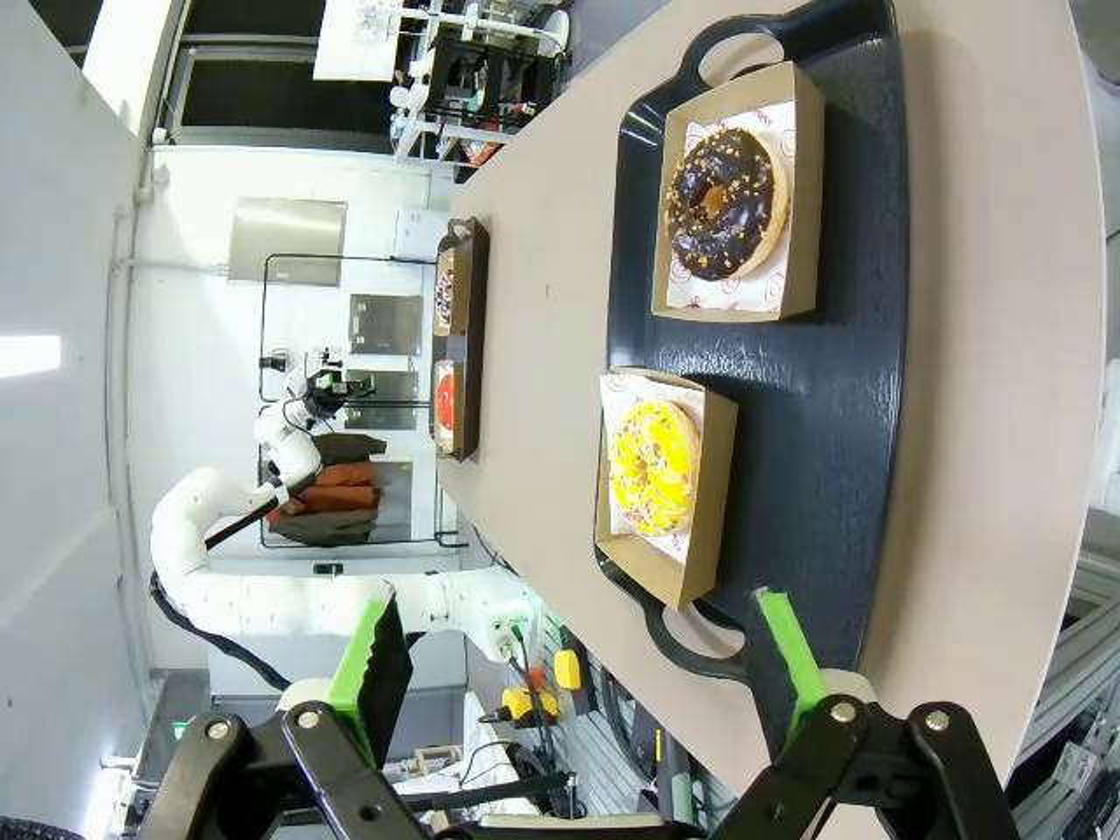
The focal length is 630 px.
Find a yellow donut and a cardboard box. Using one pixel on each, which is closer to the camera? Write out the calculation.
Yellow donut: pixel (655, 447), depth ≈ 42.6 cm
Cardboard box: pixel (772, 86), depth ≈ 31.3 cm
Comparison: 31.3 < 42.6
Closer to the camera: cardboard box
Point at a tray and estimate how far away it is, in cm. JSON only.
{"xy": [814, 380], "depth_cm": 33.1}
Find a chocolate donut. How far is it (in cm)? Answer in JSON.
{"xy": [728, 193], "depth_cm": 34.2}
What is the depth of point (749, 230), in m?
0.331
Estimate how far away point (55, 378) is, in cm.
274.6
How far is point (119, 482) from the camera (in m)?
3.716
